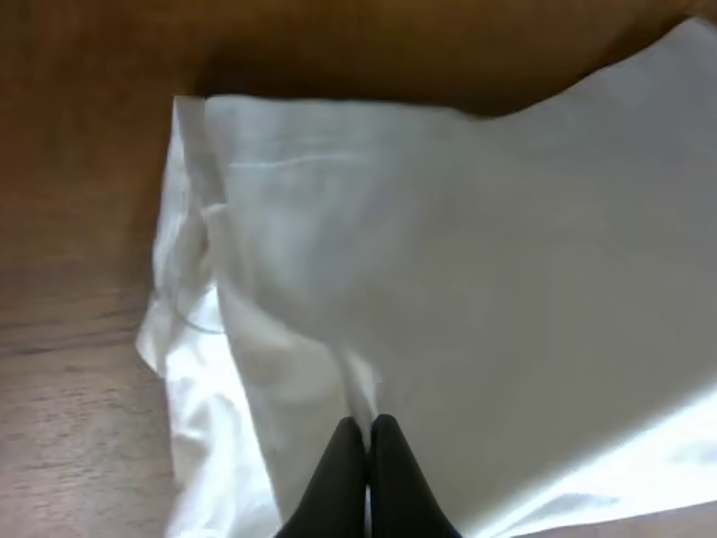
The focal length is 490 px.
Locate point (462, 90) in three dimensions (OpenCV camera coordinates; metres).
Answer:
(0.036, -0.062, 0.166)

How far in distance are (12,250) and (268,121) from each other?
10.2 cm

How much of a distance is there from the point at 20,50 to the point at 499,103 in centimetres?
15.6

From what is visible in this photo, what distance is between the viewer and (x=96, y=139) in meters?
0.164

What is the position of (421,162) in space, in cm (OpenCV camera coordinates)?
(2.3, -3.8, 17.1)

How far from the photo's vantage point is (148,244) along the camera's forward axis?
177 mm

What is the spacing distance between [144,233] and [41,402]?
8.5cm

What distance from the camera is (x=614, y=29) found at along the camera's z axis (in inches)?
6.41

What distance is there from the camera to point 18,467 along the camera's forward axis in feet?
0.673

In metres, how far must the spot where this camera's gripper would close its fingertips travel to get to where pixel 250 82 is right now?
0.122

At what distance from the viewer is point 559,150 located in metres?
0.173

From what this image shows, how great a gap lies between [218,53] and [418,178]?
0.255ft

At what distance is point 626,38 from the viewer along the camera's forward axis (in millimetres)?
164

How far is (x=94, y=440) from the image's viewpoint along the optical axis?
0.668ft

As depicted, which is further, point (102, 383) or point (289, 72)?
point (102, 383)

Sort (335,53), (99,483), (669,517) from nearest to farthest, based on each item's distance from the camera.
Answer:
1. (335,53)
2. (99,483)
3. (669,517)

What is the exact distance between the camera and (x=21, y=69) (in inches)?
6.09

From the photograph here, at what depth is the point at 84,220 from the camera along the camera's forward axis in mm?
172

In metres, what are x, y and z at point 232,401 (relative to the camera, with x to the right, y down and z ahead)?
(-0.050, 0.052, 0.193)

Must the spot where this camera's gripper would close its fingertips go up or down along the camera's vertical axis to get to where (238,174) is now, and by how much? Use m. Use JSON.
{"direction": "up", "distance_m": 0.066}

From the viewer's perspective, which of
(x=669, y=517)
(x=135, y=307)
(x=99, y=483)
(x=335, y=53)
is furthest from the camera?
(x=669, y=517)

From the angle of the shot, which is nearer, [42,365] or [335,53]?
[335,53]

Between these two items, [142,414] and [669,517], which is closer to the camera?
[142,414]

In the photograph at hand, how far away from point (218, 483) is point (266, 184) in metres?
0.129

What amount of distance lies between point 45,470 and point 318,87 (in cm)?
19.3

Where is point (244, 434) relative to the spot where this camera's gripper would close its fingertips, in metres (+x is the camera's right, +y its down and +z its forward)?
(-0.048, 0.033, 0.103)

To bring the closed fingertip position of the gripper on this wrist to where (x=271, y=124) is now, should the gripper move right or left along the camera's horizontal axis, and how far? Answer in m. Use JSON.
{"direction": "left", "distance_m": 0.031}
